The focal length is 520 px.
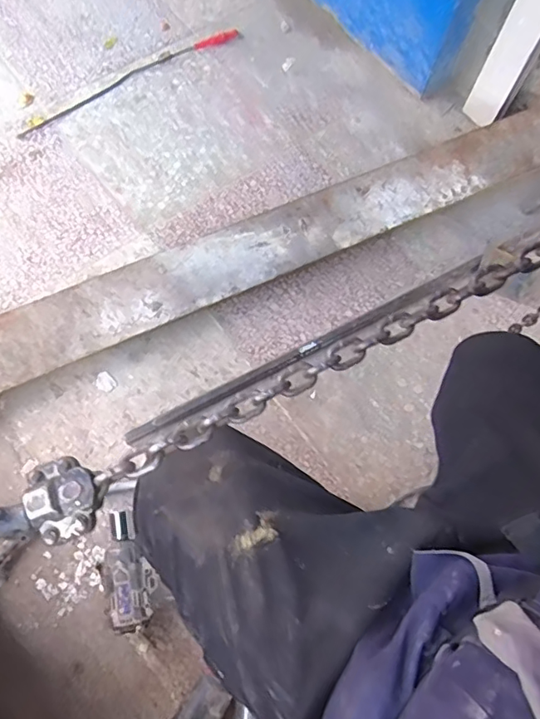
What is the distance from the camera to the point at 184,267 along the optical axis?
3.009 feet

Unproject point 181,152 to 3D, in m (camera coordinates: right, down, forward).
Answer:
(-0.192, -0.450, 1.124)

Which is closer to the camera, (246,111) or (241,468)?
(241,468)

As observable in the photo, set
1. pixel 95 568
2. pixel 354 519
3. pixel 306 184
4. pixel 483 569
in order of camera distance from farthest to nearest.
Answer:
pixel 306 184
pixel 95 568
pixel 354 519
pixel 483 569

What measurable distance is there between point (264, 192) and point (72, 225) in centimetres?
39.6

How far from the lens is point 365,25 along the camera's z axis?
1227mm

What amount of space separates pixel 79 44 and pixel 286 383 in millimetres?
1249

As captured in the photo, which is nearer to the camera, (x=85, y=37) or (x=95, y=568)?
(x=95, y=568)

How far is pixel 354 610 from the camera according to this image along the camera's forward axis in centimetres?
45.9

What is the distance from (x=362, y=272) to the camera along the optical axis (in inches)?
40.39

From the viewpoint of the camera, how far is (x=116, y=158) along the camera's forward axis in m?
1.10

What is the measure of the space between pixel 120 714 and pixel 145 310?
0.62 m

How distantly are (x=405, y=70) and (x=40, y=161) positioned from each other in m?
0.83

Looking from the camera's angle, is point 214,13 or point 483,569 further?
point 214,13

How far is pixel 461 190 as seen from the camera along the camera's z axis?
1.03m

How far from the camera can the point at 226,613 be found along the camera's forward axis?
1.584ft

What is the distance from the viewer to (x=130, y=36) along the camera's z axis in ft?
4.09

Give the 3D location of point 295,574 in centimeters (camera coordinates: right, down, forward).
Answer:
(2.3, 19.7, 47.6)

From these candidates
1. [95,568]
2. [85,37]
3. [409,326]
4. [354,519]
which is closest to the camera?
[409,326]

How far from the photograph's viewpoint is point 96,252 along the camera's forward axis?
1.02 metres

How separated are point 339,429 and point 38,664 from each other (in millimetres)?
589

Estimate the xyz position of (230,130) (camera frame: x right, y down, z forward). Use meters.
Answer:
(-0.087, -0.506, 1.145)

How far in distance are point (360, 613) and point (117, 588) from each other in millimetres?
416
